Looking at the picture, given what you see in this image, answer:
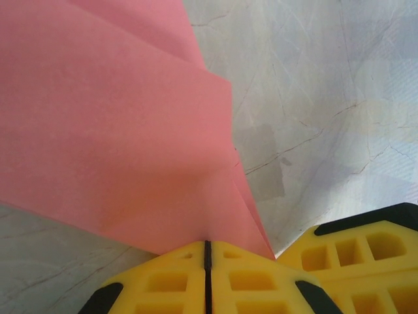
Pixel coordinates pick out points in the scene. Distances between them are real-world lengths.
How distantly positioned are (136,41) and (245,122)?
0.047 m

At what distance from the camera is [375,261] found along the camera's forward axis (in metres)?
0.084

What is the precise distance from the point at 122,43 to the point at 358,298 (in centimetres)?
9.9

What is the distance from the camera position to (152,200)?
7.2 cm

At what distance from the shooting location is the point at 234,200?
0.094 metres

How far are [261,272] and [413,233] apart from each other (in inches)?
2.26

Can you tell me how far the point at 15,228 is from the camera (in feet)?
0.182

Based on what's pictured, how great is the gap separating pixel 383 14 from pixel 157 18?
0.143m

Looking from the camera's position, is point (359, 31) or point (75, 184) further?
point (359, 31)

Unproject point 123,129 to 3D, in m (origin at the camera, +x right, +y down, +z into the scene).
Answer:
(-0.019, -0.007, 0.061)

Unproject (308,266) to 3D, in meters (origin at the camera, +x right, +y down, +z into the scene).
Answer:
(0.042, 0.045, 0.104)

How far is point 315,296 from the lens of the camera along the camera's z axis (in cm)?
5.7

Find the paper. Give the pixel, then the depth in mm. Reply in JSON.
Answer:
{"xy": [118, 124], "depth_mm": 60}

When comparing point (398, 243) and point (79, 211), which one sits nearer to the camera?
point (79, 211)

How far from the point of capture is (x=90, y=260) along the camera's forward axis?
6.8 centimetres

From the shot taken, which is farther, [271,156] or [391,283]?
[271,156]

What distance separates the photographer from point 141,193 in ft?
0.225

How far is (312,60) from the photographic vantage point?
0.360 feet
